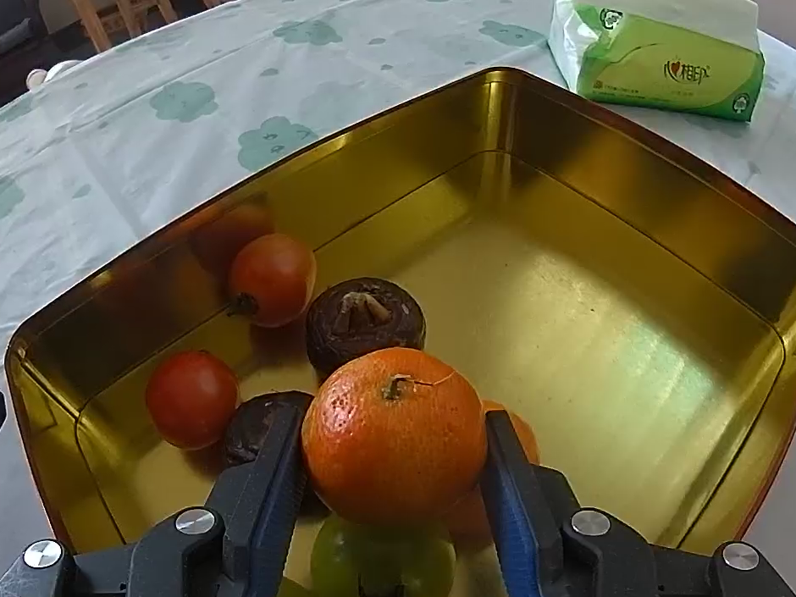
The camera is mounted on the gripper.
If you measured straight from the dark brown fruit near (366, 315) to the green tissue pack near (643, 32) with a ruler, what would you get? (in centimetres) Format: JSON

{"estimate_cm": 24.3}

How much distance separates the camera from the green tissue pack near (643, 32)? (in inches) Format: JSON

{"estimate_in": 10.1}

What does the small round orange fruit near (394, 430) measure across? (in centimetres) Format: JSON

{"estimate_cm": 3.8}

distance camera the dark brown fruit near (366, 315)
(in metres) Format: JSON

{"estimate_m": 0.164}

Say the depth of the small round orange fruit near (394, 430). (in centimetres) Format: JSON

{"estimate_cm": 9.7}

